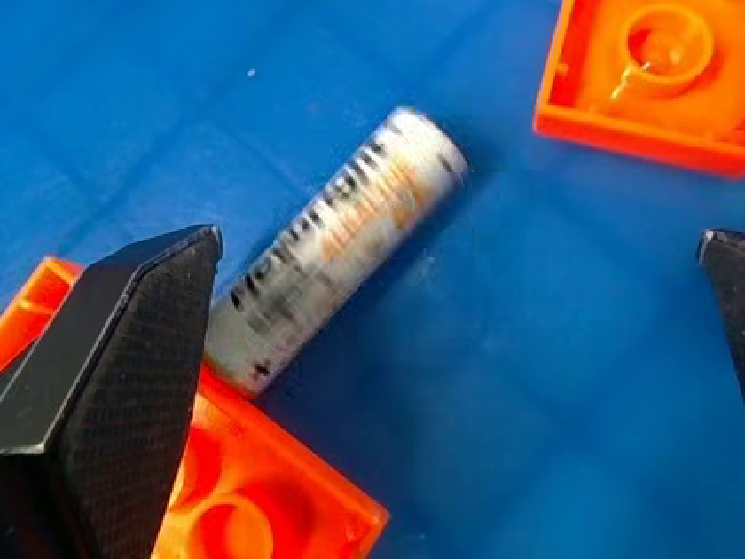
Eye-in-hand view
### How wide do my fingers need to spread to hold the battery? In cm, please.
1.5cm

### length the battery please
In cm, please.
5.1cm

